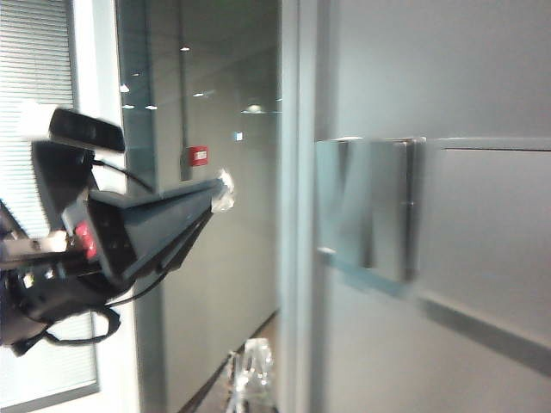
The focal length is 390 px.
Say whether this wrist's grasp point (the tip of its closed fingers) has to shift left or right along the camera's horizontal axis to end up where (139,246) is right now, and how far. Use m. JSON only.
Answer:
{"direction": "left", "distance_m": 0.085}

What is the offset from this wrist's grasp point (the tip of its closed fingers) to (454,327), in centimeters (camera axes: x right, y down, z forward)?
(10.7, 3.2, 12.6)

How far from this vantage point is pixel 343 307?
0.979 ft

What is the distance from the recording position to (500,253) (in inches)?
7.93

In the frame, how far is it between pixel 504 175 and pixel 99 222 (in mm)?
235

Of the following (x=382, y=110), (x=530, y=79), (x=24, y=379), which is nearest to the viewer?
(x=530, y=79)

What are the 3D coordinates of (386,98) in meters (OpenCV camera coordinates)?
(0.072, -0.073, 0.267)

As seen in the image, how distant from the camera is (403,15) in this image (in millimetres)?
253

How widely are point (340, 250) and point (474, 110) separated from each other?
0.444 feet

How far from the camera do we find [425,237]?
23.8 cm

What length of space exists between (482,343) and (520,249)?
55 millimetres

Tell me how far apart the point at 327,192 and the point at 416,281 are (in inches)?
3.88

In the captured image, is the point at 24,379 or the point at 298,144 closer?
the point at 298,144

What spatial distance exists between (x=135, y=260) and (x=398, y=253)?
0.17 metres

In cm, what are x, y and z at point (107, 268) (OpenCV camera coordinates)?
(-10.7, 3.9, 24.2)

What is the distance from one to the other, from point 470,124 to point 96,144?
25.5cm

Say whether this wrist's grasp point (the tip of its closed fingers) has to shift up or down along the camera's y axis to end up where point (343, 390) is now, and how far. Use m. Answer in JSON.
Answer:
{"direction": "down", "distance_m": 0.105}

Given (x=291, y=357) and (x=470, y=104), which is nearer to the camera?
(x=470, y=104)

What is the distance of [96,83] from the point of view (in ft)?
5.06

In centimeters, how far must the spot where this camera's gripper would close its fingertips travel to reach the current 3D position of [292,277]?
24.9

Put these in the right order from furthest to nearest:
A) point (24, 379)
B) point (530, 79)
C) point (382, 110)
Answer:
1. point (24, 379)
2. point (382, 110)
3. point (530, 79)

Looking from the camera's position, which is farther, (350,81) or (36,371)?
(36,371)

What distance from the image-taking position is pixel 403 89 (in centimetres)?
25.5

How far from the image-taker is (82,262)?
0.24 m

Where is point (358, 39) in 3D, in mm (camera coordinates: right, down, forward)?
(57, -120, 285)

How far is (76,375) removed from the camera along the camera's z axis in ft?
6.23

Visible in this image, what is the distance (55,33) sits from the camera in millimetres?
1552
